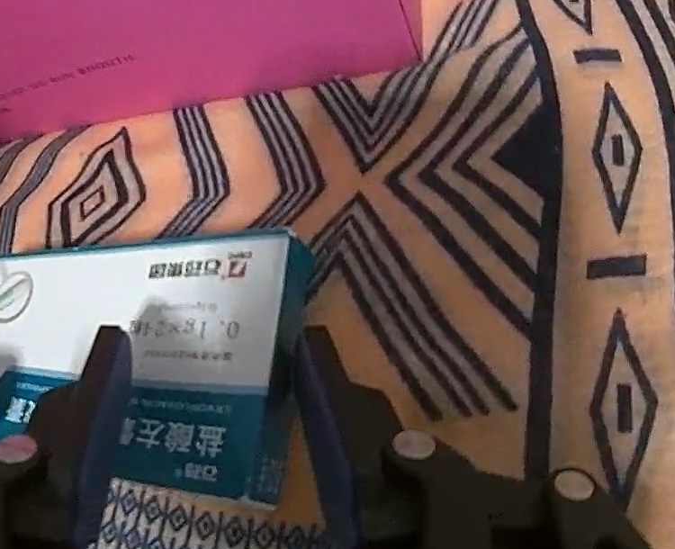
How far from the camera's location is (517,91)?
0.497ft

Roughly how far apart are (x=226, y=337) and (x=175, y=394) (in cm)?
1.8

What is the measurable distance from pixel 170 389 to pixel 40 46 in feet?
0.454

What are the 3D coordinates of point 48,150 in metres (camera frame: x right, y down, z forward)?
(-0.126, -0.053, 0.215)

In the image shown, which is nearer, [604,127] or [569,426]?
[569,426]

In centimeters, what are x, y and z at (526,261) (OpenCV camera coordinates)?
(4.6, -0.2, 13.0)

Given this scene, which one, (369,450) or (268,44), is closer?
(369,450)

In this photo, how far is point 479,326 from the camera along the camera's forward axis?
0.413ft

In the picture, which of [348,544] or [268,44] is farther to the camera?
[268,44]

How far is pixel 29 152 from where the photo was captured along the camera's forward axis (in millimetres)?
219

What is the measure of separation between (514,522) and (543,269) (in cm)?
6.7

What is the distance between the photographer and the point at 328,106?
0.557ft

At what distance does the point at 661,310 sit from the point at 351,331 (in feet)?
0.249

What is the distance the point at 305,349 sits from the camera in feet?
0.373

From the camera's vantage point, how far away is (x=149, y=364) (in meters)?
0.127

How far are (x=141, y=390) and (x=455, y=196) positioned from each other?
9.3cm

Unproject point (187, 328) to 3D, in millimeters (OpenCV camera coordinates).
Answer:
(-35, 13, 129)

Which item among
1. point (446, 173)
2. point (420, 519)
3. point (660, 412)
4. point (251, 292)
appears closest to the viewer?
point (420, 519)

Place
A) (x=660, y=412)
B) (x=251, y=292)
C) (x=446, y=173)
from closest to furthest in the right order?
1. (x=660, y=412)
2. (x=251, y=292)
3. (x=446, y=173)

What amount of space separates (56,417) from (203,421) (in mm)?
39

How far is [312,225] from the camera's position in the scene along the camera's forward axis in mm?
154

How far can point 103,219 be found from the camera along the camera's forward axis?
0.604ft

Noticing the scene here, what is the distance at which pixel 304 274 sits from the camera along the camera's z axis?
139 millimetres
